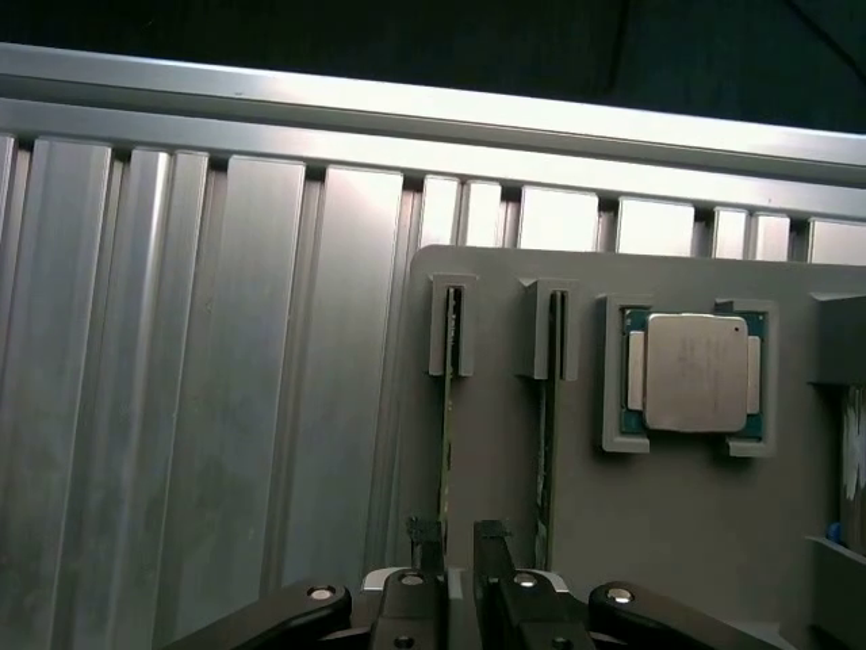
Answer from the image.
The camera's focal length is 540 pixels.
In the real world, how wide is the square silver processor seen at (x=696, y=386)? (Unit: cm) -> 3.7 centimetres
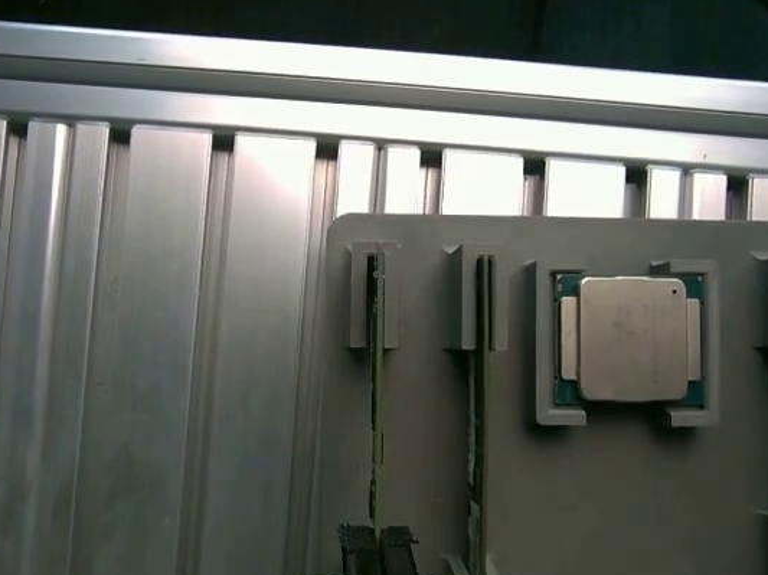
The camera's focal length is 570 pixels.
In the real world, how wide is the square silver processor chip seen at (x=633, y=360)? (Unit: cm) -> 3.8 centimetres
